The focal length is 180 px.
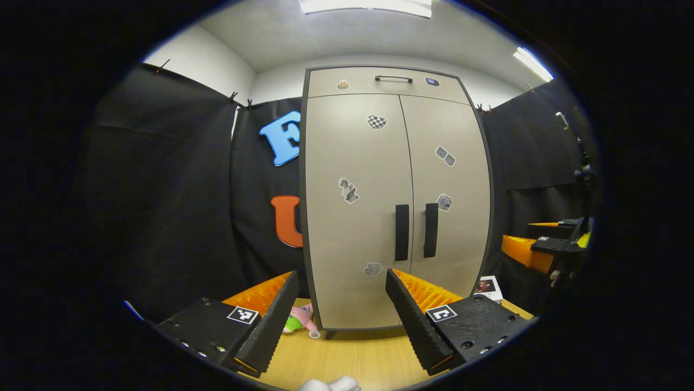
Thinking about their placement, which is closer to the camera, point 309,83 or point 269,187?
point 309,83

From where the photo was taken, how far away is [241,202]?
2.852 ft

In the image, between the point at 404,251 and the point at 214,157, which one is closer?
the point at 404,251

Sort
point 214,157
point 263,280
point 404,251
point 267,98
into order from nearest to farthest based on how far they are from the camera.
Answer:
point 404,251 < point 214,157 < point 263,280 < point 267,98

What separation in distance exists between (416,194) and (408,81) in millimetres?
397

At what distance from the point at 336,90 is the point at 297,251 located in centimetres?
87.0

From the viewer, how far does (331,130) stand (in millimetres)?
403

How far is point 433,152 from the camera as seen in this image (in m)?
0.39

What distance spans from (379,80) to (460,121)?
0.908ft

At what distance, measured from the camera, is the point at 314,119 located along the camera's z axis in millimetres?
404

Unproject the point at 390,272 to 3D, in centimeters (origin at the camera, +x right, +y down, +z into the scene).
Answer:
(4.1, 7.5, 13.9)

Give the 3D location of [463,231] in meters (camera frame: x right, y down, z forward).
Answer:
(0.321, 0.099, 0.384)

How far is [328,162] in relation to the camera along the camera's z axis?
0.40 meters

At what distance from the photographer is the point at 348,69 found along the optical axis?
0.40 meters

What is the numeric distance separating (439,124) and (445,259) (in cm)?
42.6

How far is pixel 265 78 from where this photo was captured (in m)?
1.14

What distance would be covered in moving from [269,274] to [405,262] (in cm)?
84.5

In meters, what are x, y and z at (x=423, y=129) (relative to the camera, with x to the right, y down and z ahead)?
(0.207, -0.207, 0.393)

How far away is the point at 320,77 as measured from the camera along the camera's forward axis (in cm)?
40.4

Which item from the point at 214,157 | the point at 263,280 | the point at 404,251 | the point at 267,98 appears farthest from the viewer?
the point at 267,98

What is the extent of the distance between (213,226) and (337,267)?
71.3 centimetres

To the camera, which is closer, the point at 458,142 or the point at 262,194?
the point at 458,142

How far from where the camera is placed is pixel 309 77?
1.333 feet
